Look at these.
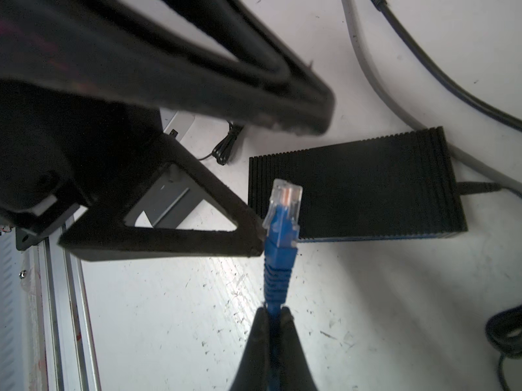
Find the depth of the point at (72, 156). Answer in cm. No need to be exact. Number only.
8

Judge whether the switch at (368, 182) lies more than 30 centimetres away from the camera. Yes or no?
no

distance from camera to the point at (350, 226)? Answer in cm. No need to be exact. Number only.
14

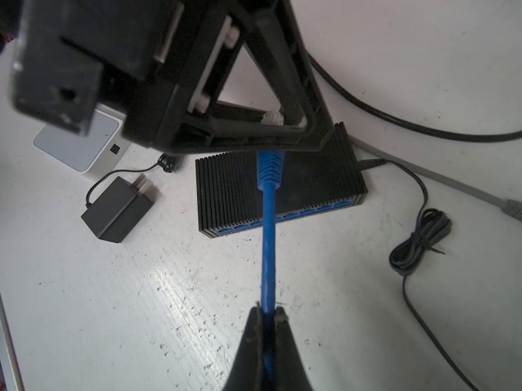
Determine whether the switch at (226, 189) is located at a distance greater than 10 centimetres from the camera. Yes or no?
yes

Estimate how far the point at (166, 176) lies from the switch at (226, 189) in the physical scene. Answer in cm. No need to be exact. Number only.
9

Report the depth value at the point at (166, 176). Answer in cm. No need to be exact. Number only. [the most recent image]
24

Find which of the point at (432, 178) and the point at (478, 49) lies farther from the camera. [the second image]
point at (478, 49)

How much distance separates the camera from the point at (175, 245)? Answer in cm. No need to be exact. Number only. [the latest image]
21

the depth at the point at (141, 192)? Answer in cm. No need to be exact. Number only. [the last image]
23

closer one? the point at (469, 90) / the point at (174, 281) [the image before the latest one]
point at (469, 90)

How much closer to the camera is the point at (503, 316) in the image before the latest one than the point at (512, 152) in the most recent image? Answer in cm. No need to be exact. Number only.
7

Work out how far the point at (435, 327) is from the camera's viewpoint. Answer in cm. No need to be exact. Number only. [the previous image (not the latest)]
13

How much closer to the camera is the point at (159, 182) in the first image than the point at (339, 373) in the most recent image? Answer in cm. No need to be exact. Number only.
5

